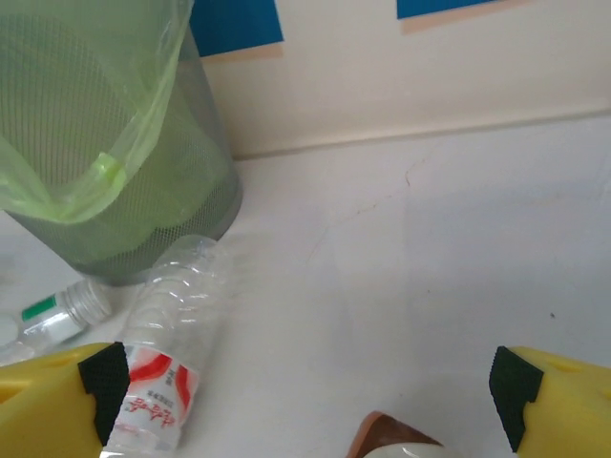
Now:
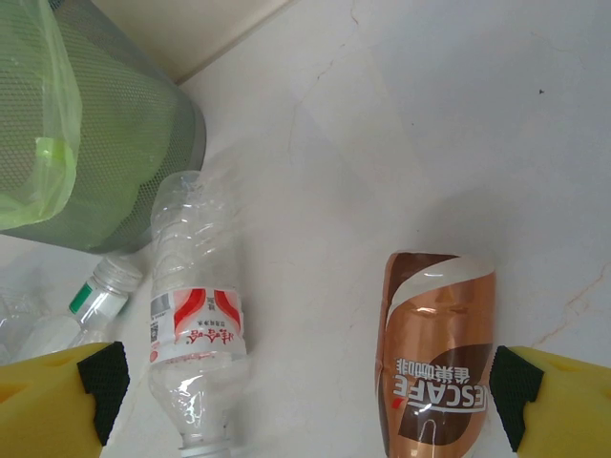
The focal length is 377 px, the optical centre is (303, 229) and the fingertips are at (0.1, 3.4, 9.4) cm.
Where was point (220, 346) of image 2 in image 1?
[155, 428]
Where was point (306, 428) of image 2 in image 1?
out of view
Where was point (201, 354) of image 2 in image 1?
[127, 427]
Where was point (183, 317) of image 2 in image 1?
[137, 379]
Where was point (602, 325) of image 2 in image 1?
out of view
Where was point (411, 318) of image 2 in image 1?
out of view
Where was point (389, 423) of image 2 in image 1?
out of view
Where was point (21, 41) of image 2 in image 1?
[139, 77]
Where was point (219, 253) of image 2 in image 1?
[199, 327]
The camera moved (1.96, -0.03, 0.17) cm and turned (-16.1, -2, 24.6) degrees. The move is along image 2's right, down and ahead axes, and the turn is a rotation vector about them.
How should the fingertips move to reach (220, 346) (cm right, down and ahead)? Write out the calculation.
Match in image 1: (155, 428)
Lens distortion: small
Without the rotation = (155, 428) rotated by (16.1, 2, -24.6) degrees = (249, 343)
Disparity in x = 249 - 220 = 29 px
Pixels from centre = 249 - 303 = -54 px
Depth = (focal length * move right - pixels from centre * move ahead) / disparity = (377 * 1.96 - (-54) * 0.17) / 29 = (738.92 - (-9.18)) / 29 = 748.1 / 29 = 25.8 cm
Right of the camera: about -5.8 cm
Down from the camera: about 8.1 cm
Offset = (right, down, depth) - fingertips = (-5.8, 8.1, 25.8) - (0.1, 3.4, 9.4) = (-5.9, 4.7, 16.4) cm
Between the fingers? no
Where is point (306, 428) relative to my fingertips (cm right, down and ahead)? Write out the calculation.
Match in image 1: out of view, so can't triangulate
Estimated depth: about 25.1 cm
Right of the camera: about 0.2 cm
Down from the camera: about 13.5 cm
Offset = (right, down, depth) - fingertips = (0.2, 13.5, 25.1) - (0.1, 3.4, 9.4) = (0.1, 10.1, 15.7) cm
Between the fingers? no
